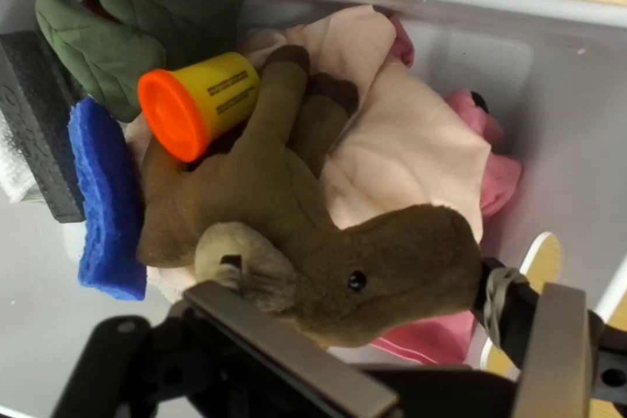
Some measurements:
> In the picture, is the white bin at (3, 315) further left or further right than the brown plush animal?
left
> In comparison with the brown plush animal, is the orange cap at (170, 111) positioned left or right in the photo?
left
> Measured against the brown plush animal, does the dark grey block at (28, 80) sit left or right in the frame?
left
> The brown plush animal is the target. Does the white bin at (3, 315) need to go farther from the camera or closer to it to reach it? Answer with one word.
closer
> Picture-wise, does getting the dark grey block at (28, 80) to the white bin at (3, 315) require moving it down or up?
down
> If you start at the dark grey block at (28, 80) and move toward the brown plush animal in the picture, do you go down or up?
down
